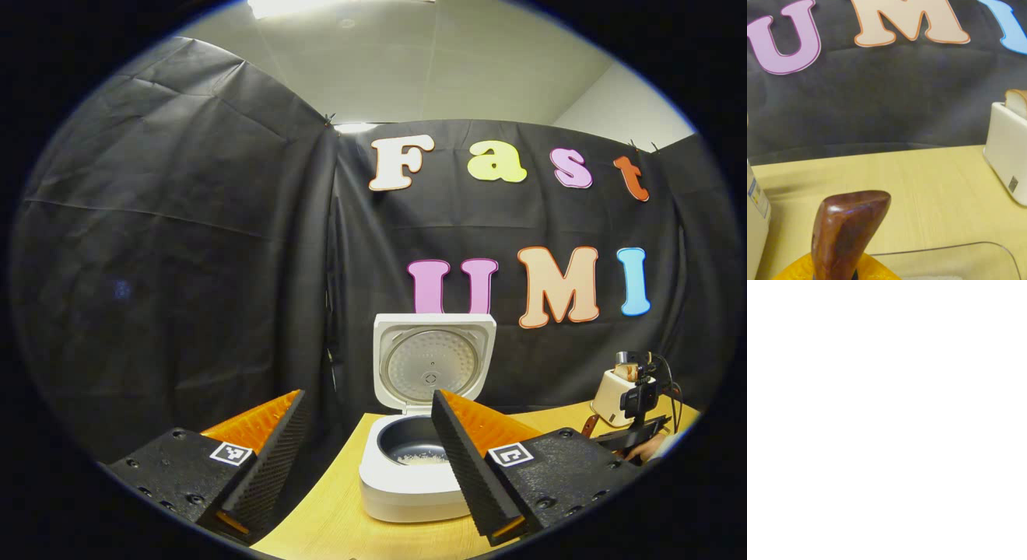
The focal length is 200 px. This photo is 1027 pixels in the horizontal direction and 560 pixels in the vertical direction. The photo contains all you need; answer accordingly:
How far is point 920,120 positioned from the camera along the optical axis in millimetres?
624

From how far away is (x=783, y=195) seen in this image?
0.380 metres

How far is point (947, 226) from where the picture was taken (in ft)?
0.970

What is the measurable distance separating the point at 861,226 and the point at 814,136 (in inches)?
24.58

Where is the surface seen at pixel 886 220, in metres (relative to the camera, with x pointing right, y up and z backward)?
(0.005, -0.159, -0.314)

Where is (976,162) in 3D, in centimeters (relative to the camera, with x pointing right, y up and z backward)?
(24.3, -5.6, -47.5)

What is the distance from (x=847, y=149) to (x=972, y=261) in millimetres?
553

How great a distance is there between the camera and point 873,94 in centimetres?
58.9

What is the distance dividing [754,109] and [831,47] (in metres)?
0.367

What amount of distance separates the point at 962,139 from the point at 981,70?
27.9cm

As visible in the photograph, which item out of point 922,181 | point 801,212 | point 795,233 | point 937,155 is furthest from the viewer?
point 937,155

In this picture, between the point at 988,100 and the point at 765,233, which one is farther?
the point at 988,100

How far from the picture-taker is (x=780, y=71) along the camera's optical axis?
1.740 ft

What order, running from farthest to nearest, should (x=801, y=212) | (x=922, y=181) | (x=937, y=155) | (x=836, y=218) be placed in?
(x=937, y=155)
(x=922, y=181)
(x=801, y=212)
(x=836, y=218)

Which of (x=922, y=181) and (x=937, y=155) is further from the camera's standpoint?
(x=937, y=155)

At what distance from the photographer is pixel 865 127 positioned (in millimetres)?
634

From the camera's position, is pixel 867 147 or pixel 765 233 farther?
pixel 867 147

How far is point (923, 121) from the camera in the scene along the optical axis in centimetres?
62.6

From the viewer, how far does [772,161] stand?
650 mm

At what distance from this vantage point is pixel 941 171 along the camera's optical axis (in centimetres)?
44.9

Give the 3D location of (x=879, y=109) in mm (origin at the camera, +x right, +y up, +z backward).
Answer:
(-21, 109, -610)

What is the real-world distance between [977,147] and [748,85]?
78.9cm

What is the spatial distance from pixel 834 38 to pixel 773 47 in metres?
0.201
